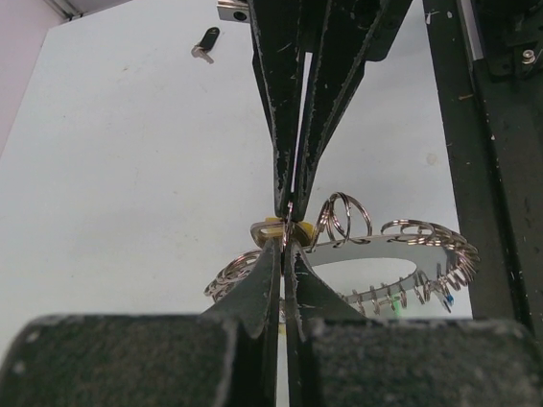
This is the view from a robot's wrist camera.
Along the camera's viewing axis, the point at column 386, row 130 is 41.3 cm out.
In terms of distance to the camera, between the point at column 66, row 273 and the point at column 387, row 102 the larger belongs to the point at column 66, row 273.
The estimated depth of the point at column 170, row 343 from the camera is 3.4 cm.
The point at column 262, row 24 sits 12.2 cm from the camera.
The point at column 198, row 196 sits 47.5 cm from the camera.
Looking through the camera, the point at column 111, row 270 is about 48.2 cm away.
